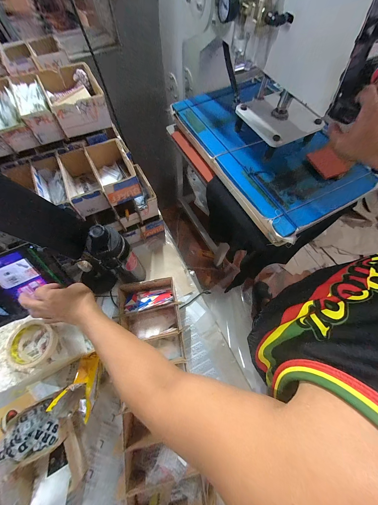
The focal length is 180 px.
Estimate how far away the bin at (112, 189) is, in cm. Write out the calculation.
Edges: (101, 143), (130, 200)
Actual span ~ 17.3 cm
Span in pixels = sqrt((130 - 101)**2 + (200 - 143)**2) = 64 px
Depth = focal length * actual span / span in pixels = 180 * 17.3 / 64 = 48.7 cm
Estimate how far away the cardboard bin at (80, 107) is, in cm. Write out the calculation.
Edges: (64, 66), (86, 134)
Actual span ~ 19.2 cm
Span in pixels = sqrt((86 - 64)**2 + (134 - 66)**2) = 71 px
Depth = focal length * actual span / span in pixels = 180 * 19.2 / 71 = 48.7 cm
